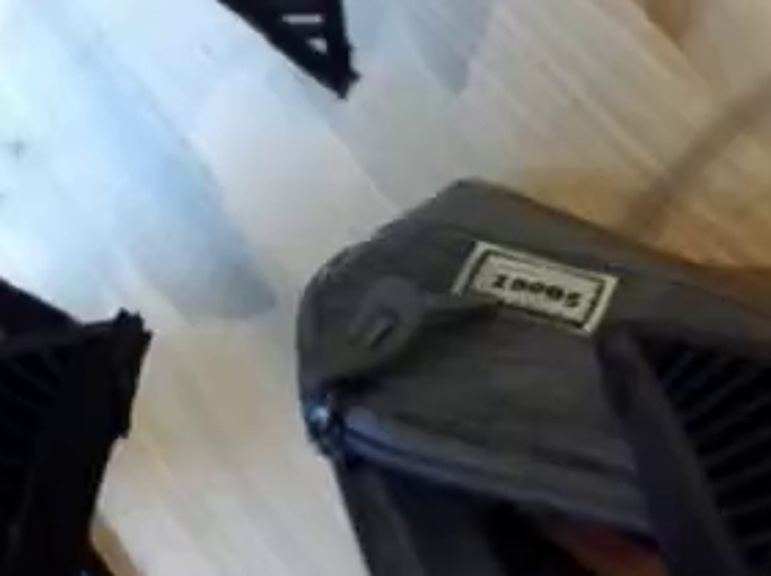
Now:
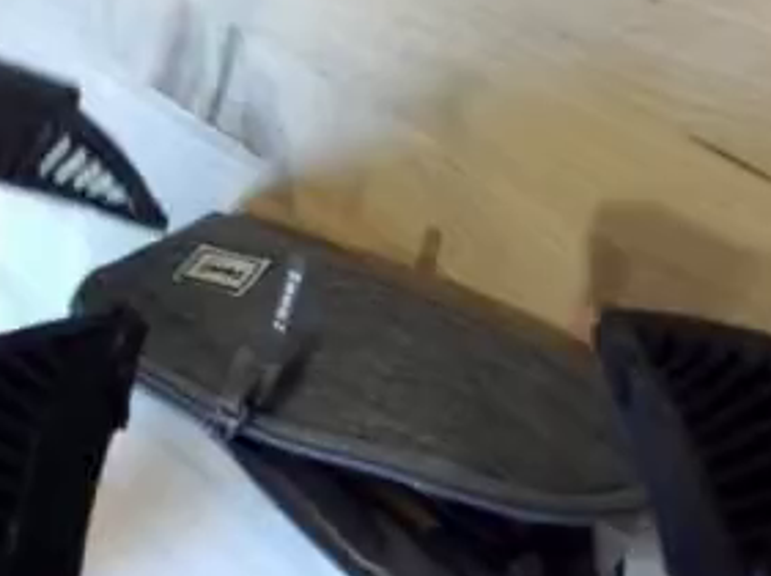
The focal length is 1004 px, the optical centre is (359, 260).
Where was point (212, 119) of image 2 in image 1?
out of view
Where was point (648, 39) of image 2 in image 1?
out of view
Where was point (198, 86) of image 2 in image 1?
out of view
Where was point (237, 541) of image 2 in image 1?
hidden
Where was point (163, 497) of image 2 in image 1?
[284, 444]
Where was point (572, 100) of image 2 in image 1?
out of view
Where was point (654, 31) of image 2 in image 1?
out of view
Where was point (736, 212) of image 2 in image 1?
out of view
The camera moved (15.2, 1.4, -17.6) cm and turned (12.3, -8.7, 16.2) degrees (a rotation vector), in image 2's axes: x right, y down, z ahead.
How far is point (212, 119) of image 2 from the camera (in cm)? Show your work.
In image 1: out of view, so can't triangulate
Depth ≈ 45.2 cm
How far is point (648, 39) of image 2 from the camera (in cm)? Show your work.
In image 1: out of view, so can't triangulate
Depth ≈ 33.4 cm
